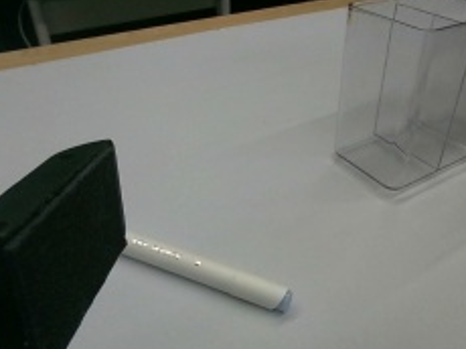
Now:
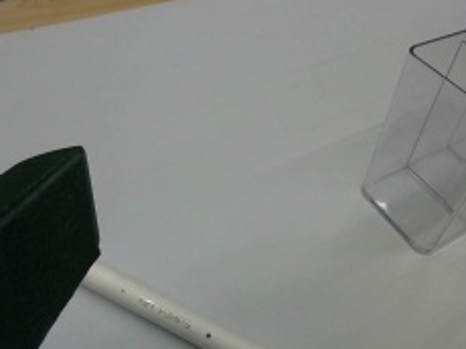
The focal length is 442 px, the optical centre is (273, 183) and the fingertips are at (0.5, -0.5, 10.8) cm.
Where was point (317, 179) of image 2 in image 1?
[292, 150]
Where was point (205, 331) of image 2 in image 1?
[193, 262]
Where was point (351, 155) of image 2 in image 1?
[317, 132]
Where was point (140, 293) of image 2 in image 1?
[137, 238]
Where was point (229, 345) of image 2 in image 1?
[215, 272]
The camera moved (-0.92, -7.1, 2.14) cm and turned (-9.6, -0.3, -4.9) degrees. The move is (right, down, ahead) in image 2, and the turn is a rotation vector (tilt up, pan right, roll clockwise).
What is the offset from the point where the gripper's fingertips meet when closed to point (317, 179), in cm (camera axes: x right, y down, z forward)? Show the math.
In image 1: (292, 150)
Lens distortion: small
Without the rotation = (292, 150) rotated by (9.6, 0.3, 4.9) degrees = (301, 76)
Disparity in y = 76 - 179 = -103 px
Pixels from centre = 76 - 183 = -107 px
Depth = (focal length * move down - pixels from centre * move ahead) / disparity = (442 * (-7.1) - (-107) * 2.14) / (-103) = (-3138.2 - (-228.98)) / (-103) = -2909.22 / (-103) = 28.2 cm
Right of the camera = (x - centre x) * depth / focal length = (317 - 273) * 28.2 / 442 = 2.8 cm
Down from the camera = (y - centre y) * depth / focal length = (179 - 183) * 28.2 / 442 = -0.3 cm
From the fingertips = (right, down, depth) - fingertips = (2.8, -0.3, 28.2) - (0.5, -0.5, 10.8) = (2.3, 0.2, 17.4) cm
Is that point where the fingertips would close? no
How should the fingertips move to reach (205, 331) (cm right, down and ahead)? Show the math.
In image 1: (193, 262)
Lens distortion: small
Without the rotation = (193, 262) rotated by (9.6, 0.3, 4.9) degrees = (193, 180)
Disparity in y = 180 - 331 = -151 px
Pixels from centre = 180 - 183 = -3 px
Depth = (focal length * move down - pixels from centre * move ahead) / disparity = (442 * (-7.1) - (-3) * 2.14) / (-151) = (-3138.2 - (-6.42)) / (-151) = -3131.78 / (-151) = 20.7 cm
Right of the camera = (x - centre x) * depth / focal length = (205 - 273) * 20.7 / 442 = -3.2 cm
Down from the camera = (y - centre y) * depth / focal length = (331 - 183) * 20.7 / 442 = 6.9 cm
From the fingertips = (right, down, depth) - fingertips = (-3.2, 6.9, 20.7) - (0.5, -0.5, 10.8) = (-3.7, 7.4, 9.9) cm
Is that point where the fingertips would close? no
